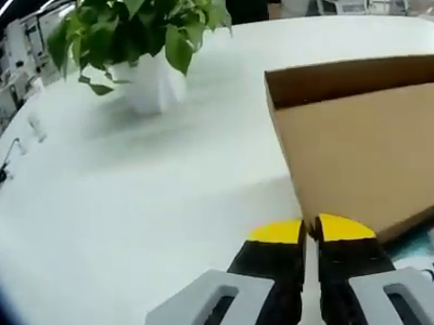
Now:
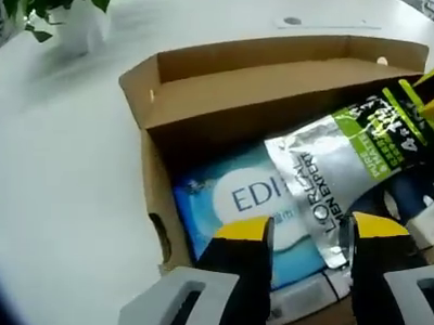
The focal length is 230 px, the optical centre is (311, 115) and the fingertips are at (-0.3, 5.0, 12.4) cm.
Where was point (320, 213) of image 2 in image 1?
out of view
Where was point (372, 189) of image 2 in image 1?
out of view
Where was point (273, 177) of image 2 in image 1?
out of view
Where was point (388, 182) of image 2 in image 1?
out of view
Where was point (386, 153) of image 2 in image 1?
out of view
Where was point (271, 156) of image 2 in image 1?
[433, 242]
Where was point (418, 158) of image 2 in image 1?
out of view
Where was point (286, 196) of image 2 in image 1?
out of view
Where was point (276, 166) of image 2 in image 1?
out of view
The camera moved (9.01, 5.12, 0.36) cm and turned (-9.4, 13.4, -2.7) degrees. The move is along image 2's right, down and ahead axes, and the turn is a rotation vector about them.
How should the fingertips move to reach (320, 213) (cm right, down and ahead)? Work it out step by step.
Match in image 1: out of view, so can't triangulate
Depth by eye: about 16.0 cm
Right of the camera: about 0.7 cm
Down from the camera: about 7.3 cm
Offset = (right, down, depth) - fingertips = (0.7, 7.3, 16.0) - (-0.3, 5.0, 12.4) = (1.0, 2.3, 3.6) cm
If I closed now, would that point be between the fingertips? no
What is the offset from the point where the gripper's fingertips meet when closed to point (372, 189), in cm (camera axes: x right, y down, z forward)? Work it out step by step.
Match in image 1: out of view, so can't triangulate
Depth by eye: about 16.9 cm
Right of the camera: about 4.8 cm
Down from the camera: about 5.8 cm
Offset = (right, down, depth) - fingertips = (4.8, 5.8, 16.9) - (-0.3, 5.0, 12.4) = (5.1, 0.8, 4.5) cm
If I closed now, would that point be between the fingertips? no
